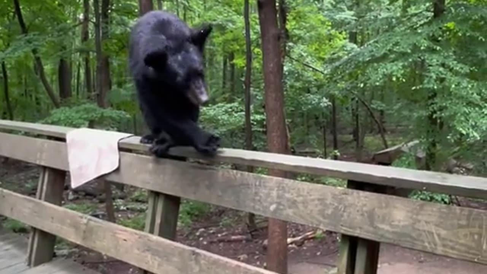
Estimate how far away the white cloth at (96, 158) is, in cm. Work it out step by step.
Edge pixels: (65, 135), (134, 135)
Real size ≈ 32.9 cm
Size in the image = 134 − 65 = 69 px
Focal length ≈ 520 px
Distance from the camera = focal length × real size / size in the image = 520 × 32.9 / 69 = 247.9 cm
